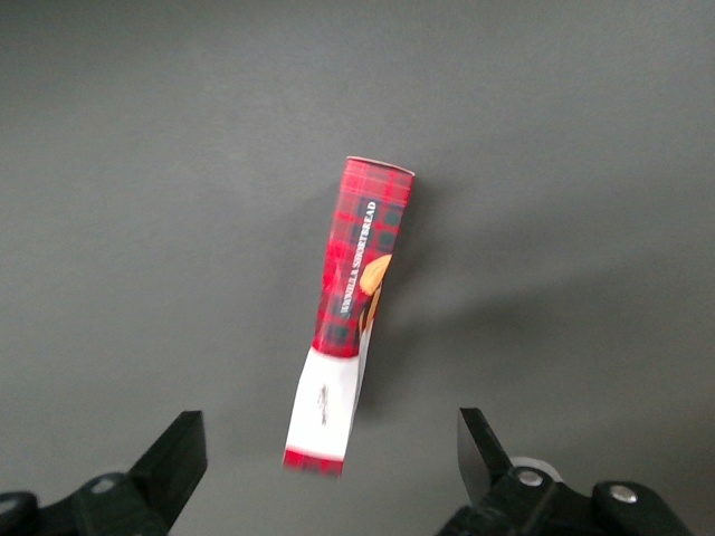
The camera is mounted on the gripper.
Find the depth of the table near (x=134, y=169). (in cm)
35.4 cm
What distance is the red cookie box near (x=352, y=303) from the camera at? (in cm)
25.9 cm
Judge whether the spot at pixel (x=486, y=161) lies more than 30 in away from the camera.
no
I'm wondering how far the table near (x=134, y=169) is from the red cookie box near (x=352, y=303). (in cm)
22.9 cm
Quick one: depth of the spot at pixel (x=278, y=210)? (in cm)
35.5 cm
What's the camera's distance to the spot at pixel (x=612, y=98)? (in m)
0.324 m
